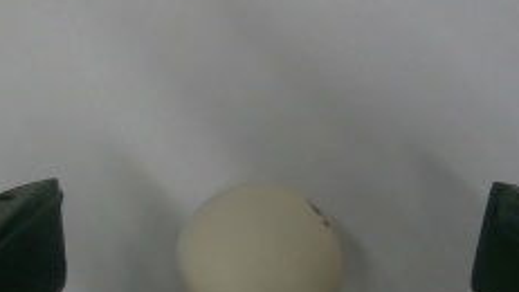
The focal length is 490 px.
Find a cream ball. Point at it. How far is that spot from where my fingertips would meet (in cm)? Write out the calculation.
Where the fingertips would meet: pixel (258, 207), depth ≈ 11.2 cm
Cream ball: pixel (261, 268), depth ≈ 10.5 cm
Forward = object depth - fingertip depth = 10.5 - 11.2 = -0.7 cm
Right of the fingertips ≈ 0.0 cm
Down from the fingertips ≈ 1.3 cm
Total distance = √(forward² + right² + down²) = √((-0.7)² + 0.0² + 1.3²) = 1.5 cm
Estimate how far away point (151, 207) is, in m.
0.143
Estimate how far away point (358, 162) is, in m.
0.146
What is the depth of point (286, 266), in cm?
10.6
